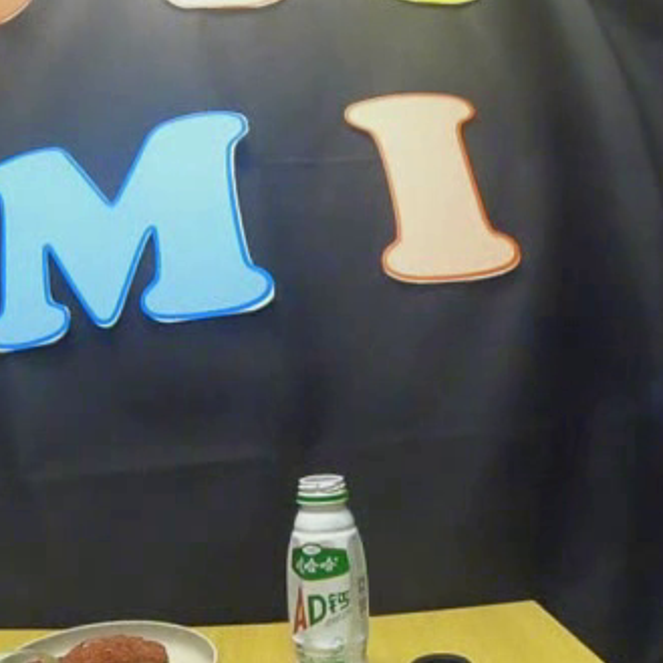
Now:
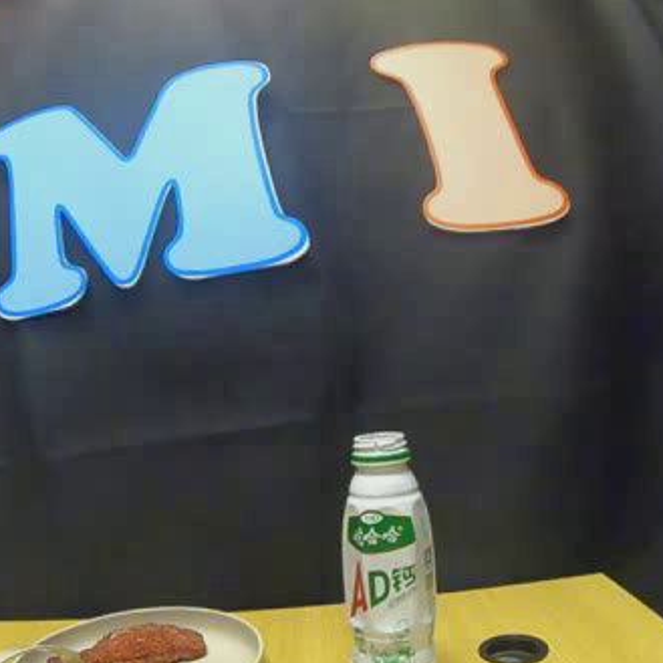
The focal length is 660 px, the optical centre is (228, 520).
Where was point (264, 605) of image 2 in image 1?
[220, 622]
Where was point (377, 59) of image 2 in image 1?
[351, 110]
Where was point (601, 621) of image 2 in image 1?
[523, 644]
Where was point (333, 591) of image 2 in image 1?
[279, 611]
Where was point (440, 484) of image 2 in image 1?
[377, 518]
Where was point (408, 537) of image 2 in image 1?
[343, 567]
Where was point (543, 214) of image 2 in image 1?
[493, 267]
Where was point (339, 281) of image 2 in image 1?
[302, 323]
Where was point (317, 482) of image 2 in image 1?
[270, 514]
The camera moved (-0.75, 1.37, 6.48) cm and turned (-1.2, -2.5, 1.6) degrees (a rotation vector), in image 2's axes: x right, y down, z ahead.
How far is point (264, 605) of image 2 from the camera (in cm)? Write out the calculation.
In image 1: (220, 622)
Lens distortion: too large to triangulate
Depth ≈ 66.9 cm
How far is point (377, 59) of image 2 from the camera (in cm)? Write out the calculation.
In image 1: (351, 110)
Lens distortion: too large to triangulate
Depth ≈ 53.6 cm
